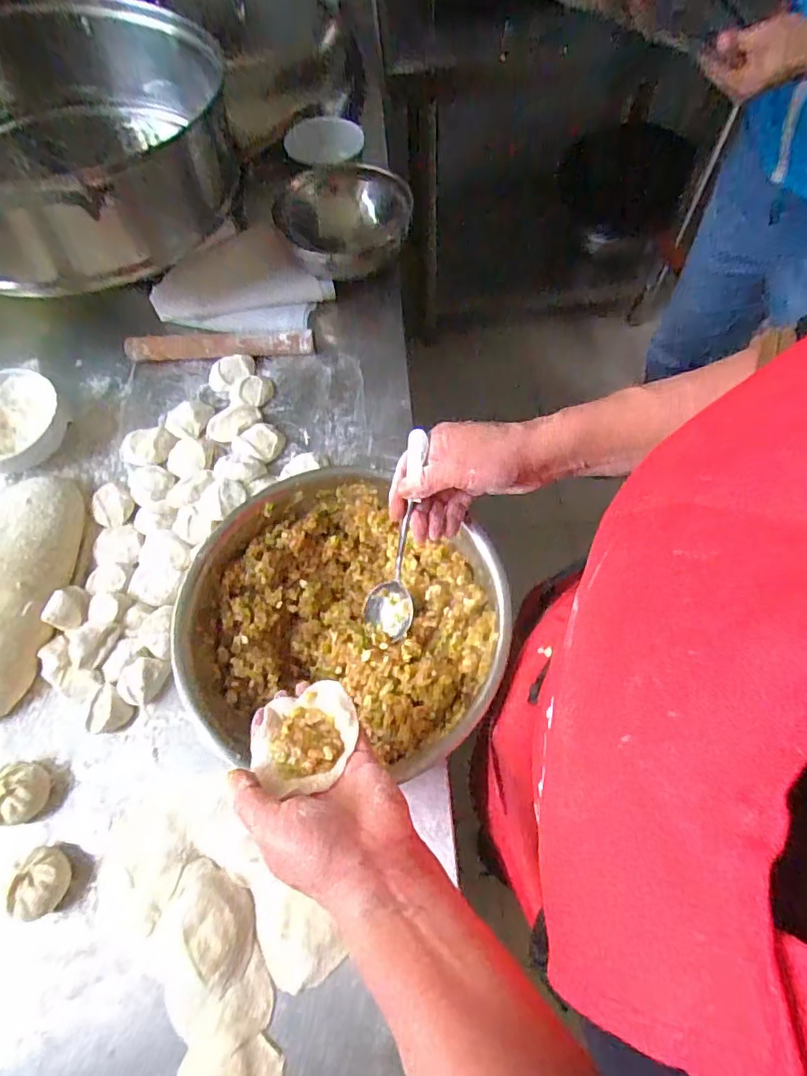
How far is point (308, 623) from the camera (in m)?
0.425
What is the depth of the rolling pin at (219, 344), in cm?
64.2
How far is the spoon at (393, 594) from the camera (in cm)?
42.9
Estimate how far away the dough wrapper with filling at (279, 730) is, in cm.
35.0
